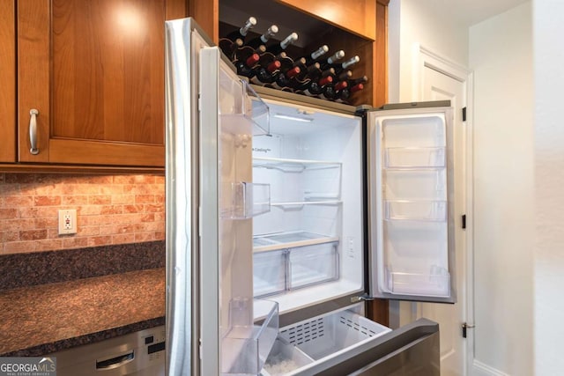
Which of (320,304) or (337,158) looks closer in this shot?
(320,304)

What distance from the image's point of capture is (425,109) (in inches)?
50.3

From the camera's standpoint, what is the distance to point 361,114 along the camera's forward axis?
1.40 metres

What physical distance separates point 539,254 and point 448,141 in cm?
118

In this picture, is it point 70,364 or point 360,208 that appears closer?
point 70,364

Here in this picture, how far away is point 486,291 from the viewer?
180 cm

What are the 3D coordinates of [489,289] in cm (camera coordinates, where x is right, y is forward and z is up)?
(137, 178, -67)

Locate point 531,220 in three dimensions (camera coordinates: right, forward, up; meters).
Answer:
(1.48, 1.60, -0.19)

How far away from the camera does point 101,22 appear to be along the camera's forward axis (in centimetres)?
97

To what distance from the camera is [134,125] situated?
1037 mm

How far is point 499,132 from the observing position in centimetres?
174

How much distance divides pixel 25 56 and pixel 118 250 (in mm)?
872

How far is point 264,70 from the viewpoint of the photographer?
1196 mm

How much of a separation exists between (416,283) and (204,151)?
129cm

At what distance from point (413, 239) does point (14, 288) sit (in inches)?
71.4

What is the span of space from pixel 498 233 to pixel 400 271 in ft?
2.85

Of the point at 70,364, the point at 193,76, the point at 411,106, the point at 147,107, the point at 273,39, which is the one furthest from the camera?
the point at 273,39

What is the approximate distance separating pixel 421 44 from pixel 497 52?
0.63 m

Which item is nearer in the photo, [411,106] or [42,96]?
[42,96]

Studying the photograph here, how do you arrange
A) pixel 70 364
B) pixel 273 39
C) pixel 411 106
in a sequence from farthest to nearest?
pixel 273 39 → pixel 411 106 → pixel 70 364

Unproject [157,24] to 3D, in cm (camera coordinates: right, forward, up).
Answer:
(-50, 107, 65)

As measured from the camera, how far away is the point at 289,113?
4.02ft

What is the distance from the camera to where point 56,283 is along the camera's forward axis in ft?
3.90
